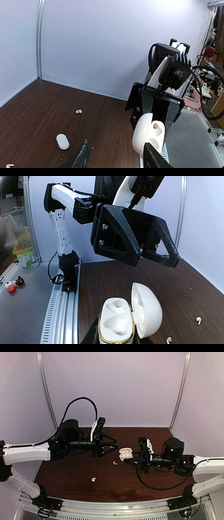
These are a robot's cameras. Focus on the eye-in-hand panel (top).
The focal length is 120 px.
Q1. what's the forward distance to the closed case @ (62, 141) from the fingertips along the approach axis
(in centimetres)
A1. 18.8 centimetres

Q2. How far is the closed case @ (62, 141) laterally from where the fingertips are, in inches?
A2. left 7.5 inches

